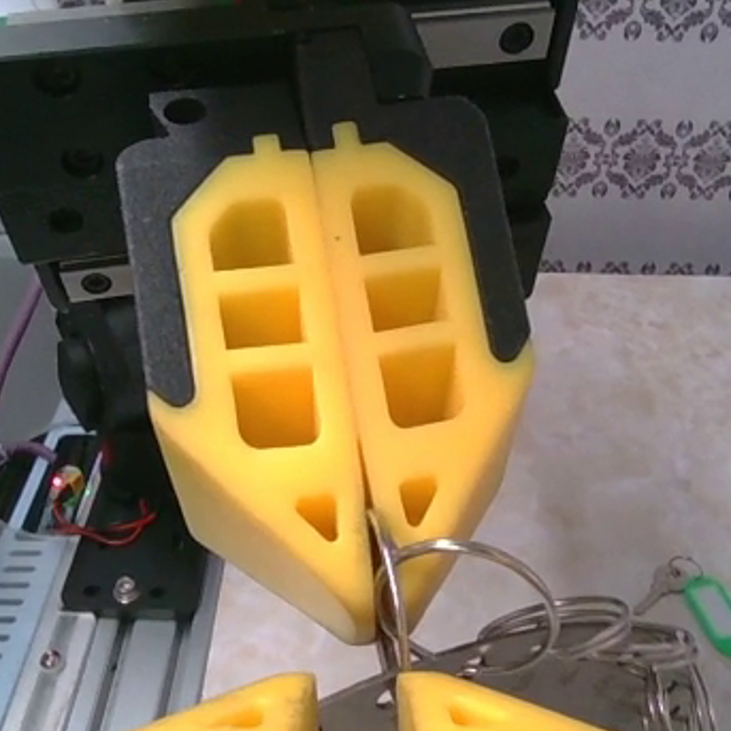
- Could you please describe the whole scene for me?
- A black robot gripper with yellow fingers is in the middle of the view, with metal rings at its tip and the tips of another pair of yellow fingers at the bottom edge. More metal rings lie around a grey metal object at the lower right, near a key with a green tag. Behind them are a pale mottled surface and a wall with a dark ornamental pattern, while wiring and metal rails can be seen on the left.
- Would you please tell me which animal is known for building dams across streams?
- Beavers are known for building dams across streams.
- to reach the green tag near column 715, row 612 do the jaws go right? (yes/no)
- Yes
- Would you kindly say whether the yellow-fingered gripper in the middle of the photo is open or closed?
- It is closed, with its two yellow fingers pressed together along most of their length.
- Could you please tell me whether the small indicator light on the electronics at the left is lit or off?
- The small indicator light is lit and glowing red.
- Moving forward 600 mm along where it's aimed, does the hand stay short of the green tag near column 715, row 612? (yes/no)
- No
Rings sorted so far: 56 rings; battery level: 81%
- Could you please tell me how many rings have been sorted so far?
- 56 rings
